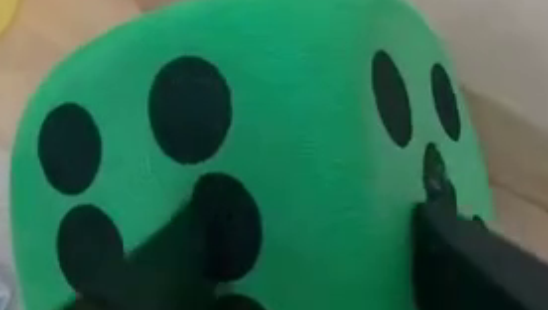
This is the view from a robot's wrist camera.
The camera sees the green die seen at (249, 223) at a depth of 9 centimeters.
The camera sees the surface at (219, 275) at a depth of 9 centimeters.
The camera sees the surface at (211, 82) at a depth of 9 centimeters.
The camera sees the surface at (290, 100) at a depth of 9 centimeters.
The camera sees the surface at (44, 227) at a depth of 11 centimeters.
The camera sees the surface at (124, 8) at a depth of 19 centimeters.
